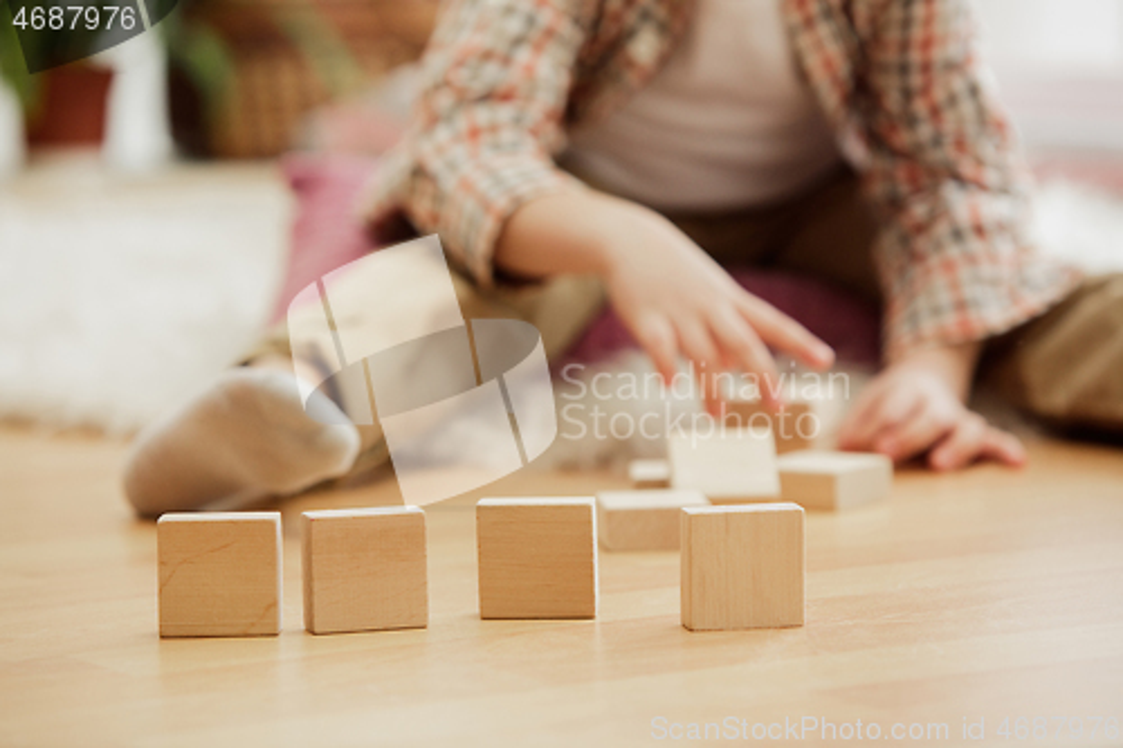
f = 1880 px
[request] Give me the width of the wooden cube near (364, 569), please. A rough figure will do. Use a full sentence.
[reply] From the image, the width of the wooden cube near (364, 569) is estimated at 42mm.
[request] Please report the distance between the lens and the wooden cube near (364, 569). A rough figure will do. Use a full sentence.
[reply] Along the camera's viewing axis, the wooden cube near (364, 569) is 606mm out.
